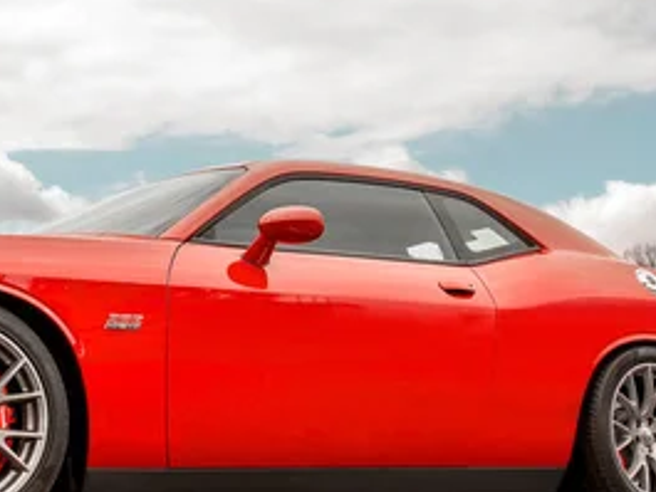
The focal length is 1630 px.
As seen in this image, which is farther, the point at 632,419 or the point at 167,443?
the point at 632,419

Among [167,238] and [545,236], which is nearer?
[167,238]

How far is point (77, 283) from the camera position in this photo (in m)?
5.63

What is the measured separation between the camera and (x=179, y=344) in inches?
228

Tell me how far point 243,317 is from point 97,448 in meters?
0.74

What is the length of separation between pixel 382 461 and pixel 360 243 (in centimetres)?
89

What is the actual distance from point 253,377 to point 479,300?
115 cm

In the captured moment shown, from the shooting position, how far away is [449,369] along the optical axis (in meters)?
6.50

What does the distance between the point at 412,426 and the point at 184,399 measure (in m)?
1.04

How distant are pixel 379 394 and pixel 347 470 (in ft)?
1.03

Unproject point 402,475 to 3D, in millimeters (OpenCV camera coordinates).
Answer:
(284, 891, 6408)

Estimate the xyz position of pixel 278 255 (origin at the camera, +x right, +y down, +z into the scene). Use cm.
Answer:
(-19, 4, 618)

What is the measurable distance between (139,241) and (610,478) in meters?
2.29

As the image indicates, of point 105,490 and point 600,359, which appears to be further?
point 600,359

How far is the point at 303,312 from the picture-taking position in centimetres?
611

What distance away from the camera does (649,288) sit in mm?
7321

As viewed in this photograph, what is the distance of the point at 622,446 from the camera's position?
7.05m

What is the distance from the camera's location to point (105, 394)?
18.4 feet

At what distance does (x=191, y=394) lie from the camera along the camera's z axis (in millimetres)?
5810

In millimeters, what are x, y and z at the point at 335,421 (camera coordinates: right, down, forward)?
(26, 661, 6196)

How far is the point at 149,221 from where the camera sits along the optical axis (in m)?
6.28
